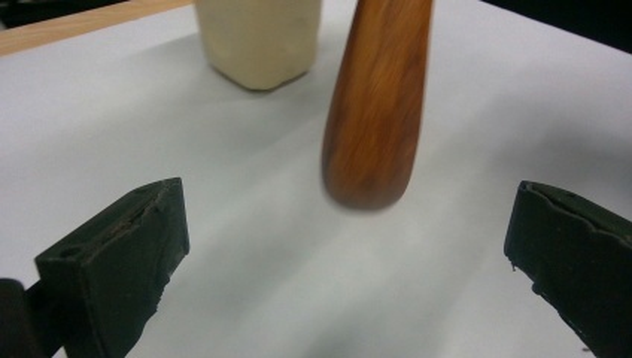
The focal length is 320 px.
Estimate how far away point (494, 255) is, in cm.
19.7
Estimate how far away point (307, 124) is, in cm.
26.0
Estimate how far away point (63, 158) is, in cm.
21.7
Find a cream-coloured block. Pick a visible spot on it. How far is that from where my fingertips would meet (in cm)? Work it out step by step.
Where the fingertips would meet: pixel (343, 200), depth ≈ 11.4 cm
Cream-coloured block: pixel (258, 38), depth ≈ 23.6 cm
Forward = object depth - fingertip depth = 23.6 - 11.4 = 12.2 cm
Right of the fingertips ≈ -5.2 cm
Down from the fingertips ≈ -11.1 cm
Straight-line distance = √(forward² + right² + down²) = √(12.2² + (-5.2)² + (-11.1)²) = 17.3 cm
